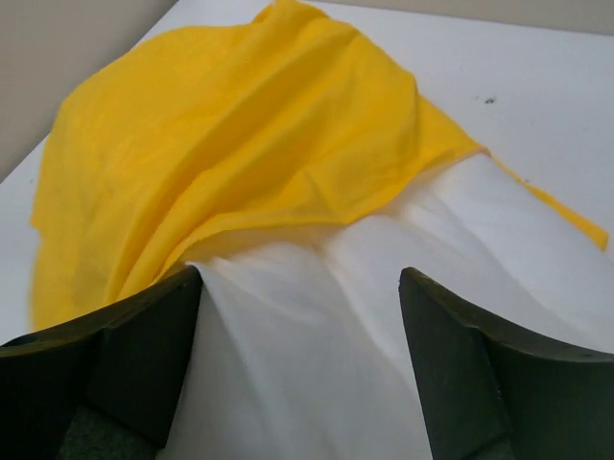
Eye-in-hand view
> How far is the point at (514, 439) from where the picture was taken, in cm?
6.7 cm.
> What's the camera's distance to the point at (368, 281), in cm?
29.6 cm.
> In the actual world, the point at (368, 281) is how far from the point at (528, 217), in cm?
15.8 cm.
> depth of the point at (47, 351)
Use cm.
6.7 cm.
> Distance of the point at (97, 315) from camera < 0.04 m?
No.
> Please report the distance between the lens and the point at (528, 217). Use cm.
32.8 cm.
